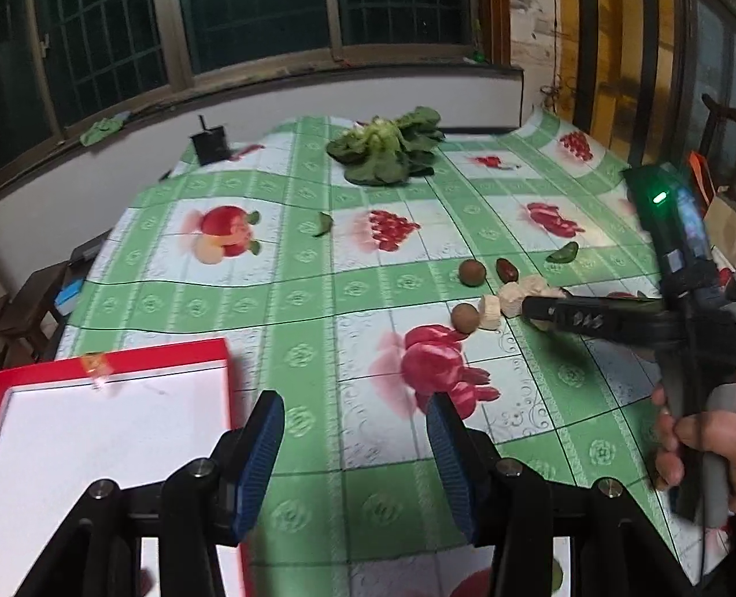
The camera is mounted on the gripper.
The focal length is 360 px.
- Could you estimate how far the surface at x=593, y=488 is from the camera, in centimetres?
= 6.6
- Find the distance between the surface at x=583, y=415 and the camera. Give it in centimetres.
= 20.7
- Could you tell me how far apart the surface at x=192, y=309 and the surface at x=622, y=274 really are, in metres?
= 0.445
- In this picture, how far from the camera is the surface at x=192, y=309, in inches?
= 12.2
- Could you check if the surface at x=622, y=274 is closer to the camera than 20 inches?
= yes
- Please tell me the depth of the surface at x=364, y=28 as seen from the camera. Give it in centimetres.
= 120.1
